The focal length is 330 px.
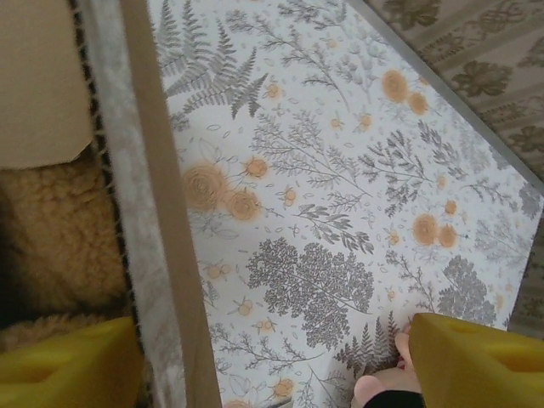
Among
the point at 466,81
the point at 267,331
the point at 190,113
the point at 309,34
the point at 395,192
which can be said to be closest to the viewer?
the point at 190,113

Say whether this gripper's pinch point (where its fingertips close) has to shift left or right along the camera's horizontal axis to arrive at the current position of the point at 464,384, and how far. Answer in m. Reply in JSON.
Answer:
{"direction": "right", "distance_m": 0.040}

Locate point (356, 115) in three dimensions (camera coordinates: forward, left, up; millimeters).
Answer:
(379, -94, 101)

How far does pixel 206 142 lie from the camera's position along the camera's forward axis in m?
0.307

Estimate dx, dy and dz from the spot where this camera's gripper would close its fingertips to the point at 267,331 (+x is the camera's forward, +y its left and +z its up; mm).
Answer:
(232, 8, -90)

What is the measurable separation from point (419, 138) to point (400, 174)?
0.191 ft

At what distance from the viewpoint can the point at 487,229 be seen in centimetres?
46.7

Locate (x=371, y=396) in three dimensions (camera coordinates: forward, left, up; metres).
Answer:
(0.317, -0.093, -0.186)

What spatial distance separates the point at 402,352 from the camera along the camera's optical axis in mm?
358

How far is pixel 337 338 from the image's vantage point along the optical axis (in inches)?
14.11

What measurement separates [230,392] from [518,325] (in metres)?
0.480

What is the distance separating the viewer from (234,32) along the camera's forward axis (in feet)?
1.057

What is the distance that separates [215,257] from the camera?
30.7 cm

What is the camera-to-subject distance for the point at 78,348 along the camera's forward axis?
2.82 inches

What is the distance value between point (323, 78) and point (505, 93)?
0.270 meters

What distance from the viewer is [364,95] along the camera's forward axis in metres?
0.385

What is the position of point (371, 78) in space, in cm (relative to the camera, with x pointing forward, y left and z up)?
(39.0, -11.4, 14.8)

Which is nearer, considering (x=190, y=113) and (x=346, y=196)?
(x=190, y=113)

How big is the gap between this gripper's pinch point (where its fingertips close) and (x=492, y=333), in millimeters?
53

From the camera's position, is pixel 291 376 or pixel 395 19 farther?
pixel 395 19

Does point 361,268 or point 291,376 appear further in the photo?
point 361,268

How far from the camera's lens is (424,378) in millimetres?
89

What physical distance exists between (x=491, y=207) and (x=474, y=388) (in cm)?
48.8

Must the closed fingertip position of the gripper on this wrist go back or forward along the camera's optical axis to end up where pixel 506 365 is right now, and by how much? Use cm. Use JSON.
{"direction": "back", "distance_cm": 2.1}

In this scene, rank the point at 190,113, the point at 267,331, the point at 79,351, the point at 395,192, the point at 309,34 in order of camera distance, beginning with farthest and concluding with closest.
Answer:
the point at 395,192
the point at 309,34
the point at 267,331
the point at 190,113
the point at 79,351

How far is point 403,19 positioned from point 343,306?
0.358 meters

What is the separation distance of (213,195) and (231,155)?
4.1 centimetres
